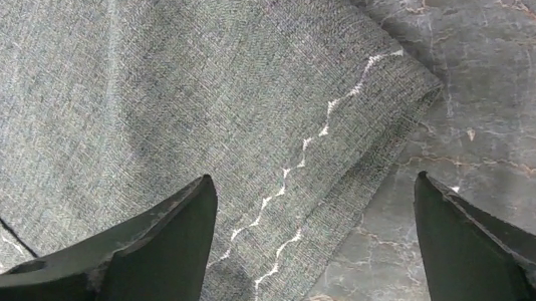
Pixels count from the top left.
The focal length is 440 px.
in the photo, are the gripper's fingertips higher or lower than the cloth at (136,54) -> lower
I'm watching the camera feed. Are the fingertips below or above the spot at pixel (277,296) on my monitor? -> above
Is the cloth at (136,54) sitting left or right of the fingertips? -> left
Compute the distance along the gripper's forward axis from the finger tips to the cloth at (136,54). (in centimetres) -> ~8.6 cm
